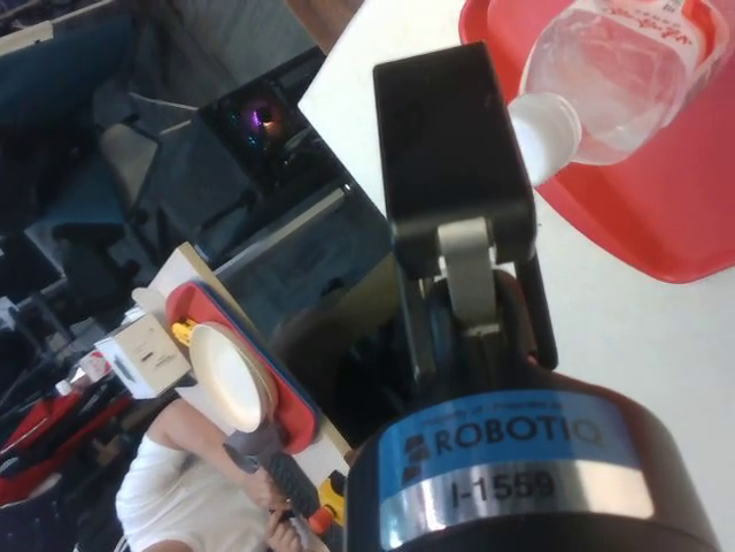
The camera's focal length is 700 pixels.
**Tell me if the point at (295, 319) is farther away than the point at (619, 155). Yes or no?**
Yes.

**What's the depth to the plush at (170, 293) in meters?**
Not in this picture.

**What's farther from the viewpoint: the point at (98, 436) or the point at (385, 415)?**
The point at (98, 436).

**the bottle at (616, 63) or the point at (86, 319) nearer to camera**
The bottle at (616, 63).

